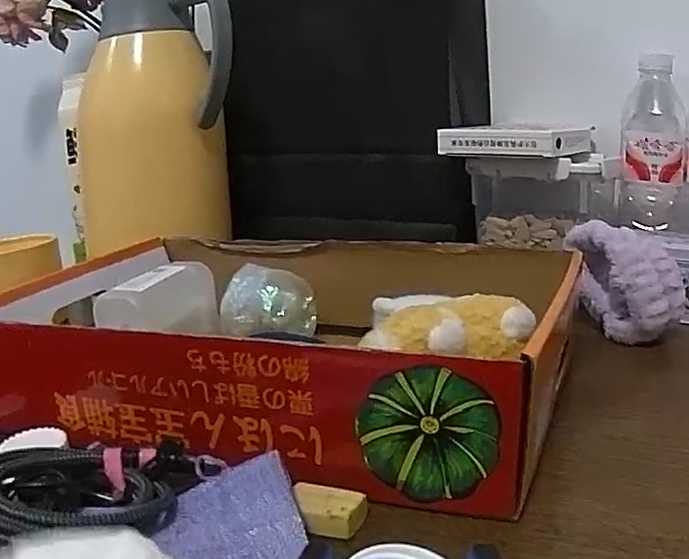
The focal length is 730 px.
So how far away from us is point <132, 32> in this picture? Reply in plain English.
=> Point <132, 32> sits about 60.9cm away.
the depth at point <531, 289>? Reply in plain English.
=> About 47.7cm.
Does point <267, 302> appear deeper in the image than point <42, 371>? Reply YES or NO.
=> YES
Which one is more in the foreground, point <313, 495> or point <219, 273>? Reply in plain English.
=> Point <313, 495> is nearer.
What depth would a depth sensor at the camera report for point <534, 158>? Reply in plain English.
=> Estimated at 55.9cm.
